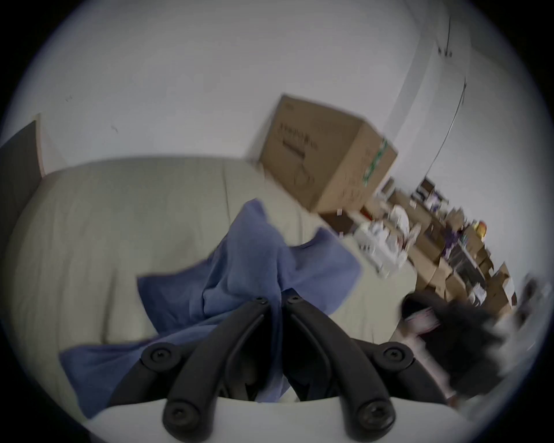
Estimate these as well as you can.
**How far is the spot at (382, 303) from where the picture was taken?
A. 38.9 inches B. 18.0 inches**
B. 18.0 inches

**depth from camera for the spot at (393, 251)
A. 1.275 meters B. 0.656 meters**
B. 0.656 meters

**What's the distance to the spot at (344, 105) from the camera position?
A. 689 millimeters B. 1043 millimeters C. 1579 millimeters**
B. 1043 millimeters

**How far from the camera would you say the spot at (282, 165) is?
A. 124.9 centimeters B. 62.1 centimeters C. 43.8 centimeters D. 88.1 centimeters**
D. 88.1 centimeters

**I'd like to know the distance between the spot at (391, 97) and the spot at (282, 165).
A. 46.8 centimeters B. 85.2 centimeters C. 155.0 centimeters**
C. 155.0 centimeters

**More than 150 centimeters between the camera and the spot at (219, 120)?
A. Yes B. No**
B. No

